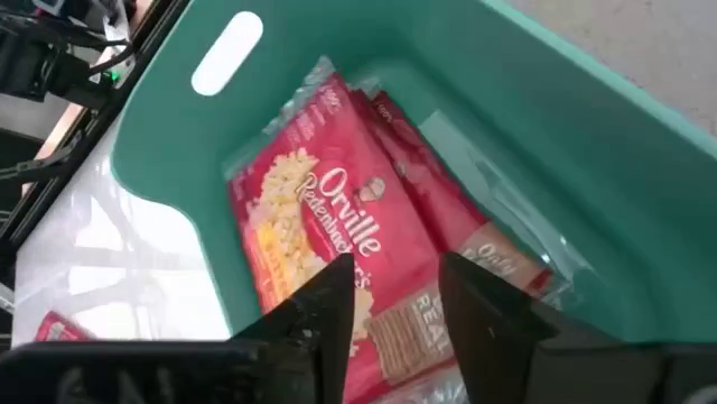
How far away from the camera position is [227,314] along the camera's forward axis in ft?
0.638

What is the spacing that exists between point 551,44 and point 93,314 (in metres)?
0.532

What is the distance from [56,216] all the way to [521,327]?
715mm

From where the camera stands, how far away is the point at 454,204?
15.7 centimetres

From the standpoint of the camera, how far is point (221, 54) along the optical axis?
0.221 meters

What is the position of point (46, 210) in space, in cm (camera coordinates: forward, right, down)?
(59.5, -51.9, 1.0)

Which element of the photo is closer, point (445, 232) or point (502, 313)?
point (502, 313)

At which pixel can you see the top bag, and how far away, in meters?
[315,235], 0.187 meters

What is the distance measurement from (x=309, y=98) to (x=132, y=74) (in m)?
0.406

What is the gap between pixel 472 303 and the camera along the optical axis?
0.262ft

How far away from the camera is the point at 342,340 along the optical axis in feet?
0.261

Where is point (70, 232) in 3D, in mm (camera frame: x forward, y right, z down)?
(524, -423, 41)

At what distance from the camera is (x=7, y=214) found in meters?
0.650

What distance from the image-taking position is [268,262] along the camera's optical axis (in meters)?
0.201

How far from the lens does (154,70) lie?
21.0 centimetres

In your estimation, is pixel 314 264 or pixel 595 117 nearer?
pixel 595 117

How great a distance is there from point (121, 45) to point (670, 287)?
62.8cm

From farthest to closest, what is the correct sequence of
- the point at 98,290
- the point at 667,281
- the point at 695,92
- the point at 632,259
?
the point at 98,290 → the point at 695,92 → the point at 632,259 → the point at 667,281
